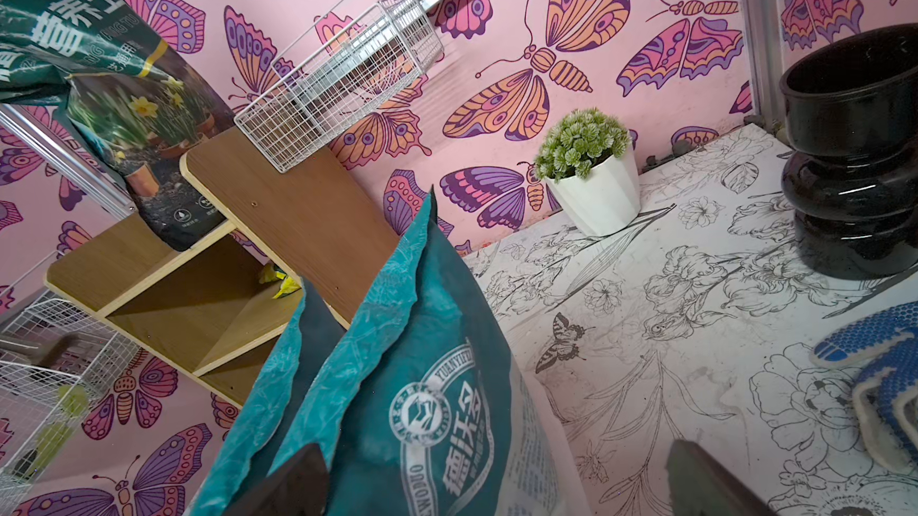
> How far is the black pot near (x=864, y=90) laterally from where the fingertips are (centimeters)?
The left-right offset of the black pot near (x=864, y=90) with respect to the end effector is 25.0 cm to the right.
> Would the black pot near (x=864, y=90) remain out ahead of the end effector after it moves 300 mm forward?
no
